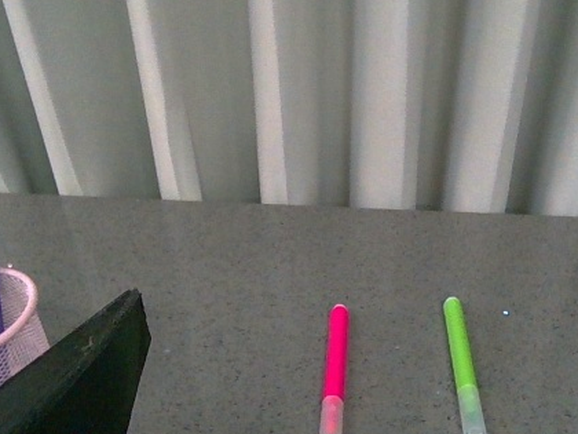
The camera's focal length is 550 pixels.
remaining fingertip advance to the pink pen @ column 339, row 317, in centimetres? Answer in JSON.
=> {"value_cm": 27.1}
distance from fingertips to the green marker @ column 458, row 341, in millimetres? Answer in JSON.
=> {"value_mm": 371}
